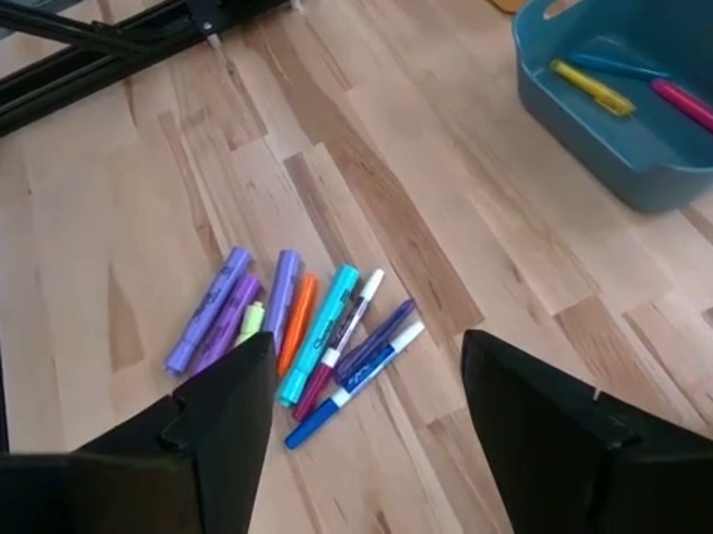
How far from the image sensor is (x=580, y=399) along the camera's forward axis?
7.3 cm

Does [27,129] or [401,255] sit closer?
[401,255]

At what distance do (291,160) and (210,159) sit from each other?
0.294 feet

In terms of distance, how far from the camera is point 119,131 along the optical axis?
530 mm

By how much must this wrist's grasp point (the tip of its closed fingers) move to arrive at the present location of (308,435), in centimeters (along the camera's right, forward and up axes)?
(-4.0, 24.7, -10.7)

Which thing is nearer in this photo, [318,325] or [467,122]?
[318,325]

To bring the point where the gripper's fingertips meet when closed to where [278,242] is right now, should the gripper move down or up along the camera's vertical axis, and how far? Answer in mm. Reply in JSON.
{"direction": "up", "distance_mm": 41}

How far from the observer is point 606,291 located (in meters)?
0.378

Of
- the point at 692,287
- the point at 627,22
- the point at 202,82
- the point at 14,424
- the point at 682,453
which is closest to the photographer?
the point at 682,453

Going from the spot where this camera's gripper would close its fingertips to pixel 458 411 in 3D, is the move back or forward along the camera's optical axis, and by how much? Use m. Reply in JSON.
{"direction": "forward", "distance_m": 0.245}

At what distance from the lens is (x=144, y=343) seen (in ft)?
1.355

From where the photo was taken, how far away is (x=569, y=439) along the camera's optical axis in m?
0.068

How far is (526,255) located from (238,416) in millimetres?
361

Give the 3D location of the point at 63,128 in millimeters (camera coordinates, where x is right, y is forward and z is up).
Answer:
(-348, 547, 165)

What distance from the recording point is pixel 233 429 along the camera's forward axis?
0.073m

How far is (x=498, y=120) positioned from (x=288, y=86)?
0.223m

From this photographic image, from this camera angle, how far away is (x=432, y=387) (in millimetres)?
364

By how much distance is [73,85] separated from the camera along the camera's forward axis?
1.806 feet

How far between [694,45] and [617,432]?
484 mm

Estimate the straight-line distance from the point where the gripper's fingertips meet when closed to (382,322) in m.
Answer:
0.284

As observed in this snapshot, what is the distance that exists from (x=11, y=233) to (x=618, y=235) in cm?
58.7

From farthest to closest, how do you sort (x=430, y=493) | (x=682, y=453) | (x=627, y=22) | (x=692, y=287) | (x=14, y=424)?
(x=627, y=22) → (x=14, y=424) → (x=692, y=287) → (x=430, y=493) → (x=682, y=453)

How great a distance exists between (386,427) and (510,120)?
0.300 meters

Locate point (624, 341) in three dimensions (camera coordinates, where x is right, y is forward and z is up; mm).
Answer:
(195, 360, -55)

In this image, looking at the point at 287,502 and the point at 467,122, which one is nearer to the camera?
the point at 287,502

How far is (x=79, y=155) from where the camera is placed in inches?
20.62

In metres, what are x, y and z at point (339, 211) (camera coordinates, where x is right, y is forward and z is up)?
(-0.016, 0.443, 0.051)
